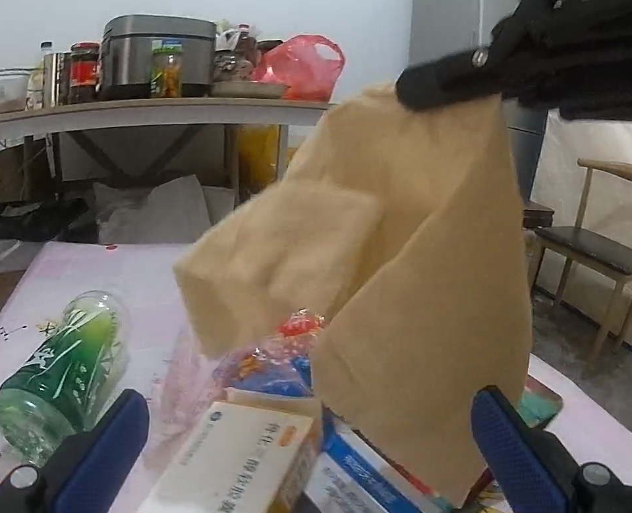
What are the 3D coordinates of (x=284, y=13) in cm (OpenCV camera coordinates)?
(-16.3, -130.3, 188.3)

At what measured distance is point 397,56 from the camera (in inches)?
85.86

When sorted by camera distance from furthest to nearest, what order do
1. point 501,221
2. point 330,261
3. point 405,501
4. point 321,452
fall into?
point 321,452 > point 405,501 > point 330,261 > point 501,221

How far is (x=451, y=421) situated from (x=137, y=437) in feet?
0.391

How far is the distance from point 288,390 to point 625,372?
152.3 cm

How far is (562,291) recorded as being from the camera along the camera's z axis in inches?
60.26

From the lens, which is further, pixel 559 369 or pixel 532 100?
pixel 559 369

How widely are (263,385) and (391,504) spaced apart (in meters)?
0.112

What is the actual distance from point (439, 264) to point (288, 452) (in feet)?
0.416

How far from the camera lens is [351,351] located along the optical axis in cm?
15.4

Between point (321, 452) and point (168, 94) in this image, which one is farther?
point (168, 94)

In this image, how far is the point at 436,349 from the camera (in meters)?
0.142

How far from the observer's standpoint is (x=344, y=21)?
2007 millimetres

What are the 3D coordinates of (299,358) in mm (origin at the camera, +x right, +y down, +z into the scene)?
(-11, 66, 258)

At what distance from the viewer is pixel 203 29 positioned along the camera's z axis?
0.814 m

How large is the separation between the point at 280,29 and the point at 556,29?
218.2 centimetres

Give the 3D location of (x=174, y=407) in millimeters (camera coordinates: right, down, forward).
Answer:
(-116, 123, 301)

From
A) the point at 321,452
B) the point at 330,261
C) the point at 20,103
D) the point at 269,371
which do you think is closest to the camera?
the point at 330,261

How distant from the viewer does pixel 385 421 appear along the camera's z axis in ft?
0.516

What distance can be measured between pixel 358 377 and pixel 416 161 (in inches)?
3.39

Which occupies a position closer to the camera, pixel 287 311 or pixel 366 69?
pixel 287 311

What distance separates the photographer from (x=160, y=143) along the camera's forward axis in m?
1.668

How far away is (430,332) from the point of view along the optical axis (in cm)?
14.1
